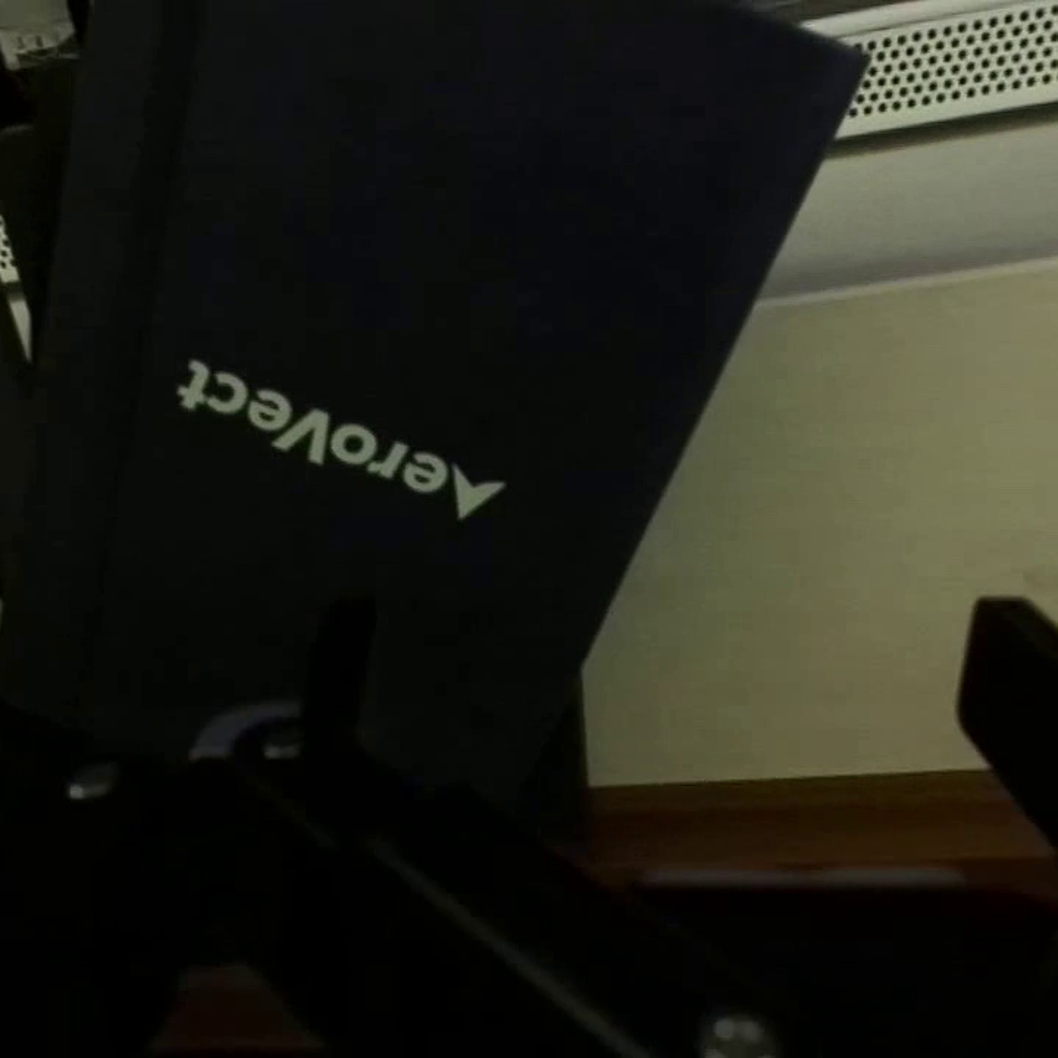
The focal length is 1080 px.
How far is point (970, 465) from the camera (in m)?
0.263
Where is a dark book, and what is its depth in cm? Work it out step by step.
Position in the image: (428, 215)
Opposite edges: (43, 322), (700, 413)
Apparent span = √((700 - 43)² + (413 - 322)²) = 663 px
Physical span ≈ 14.3 cm
Distance from the camera = focal length × physical span / apparent span = 1080 × 14.3 / 663 = 23.3 cm
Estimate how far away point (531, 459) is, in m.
0.235
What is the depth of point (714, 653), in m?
0.297
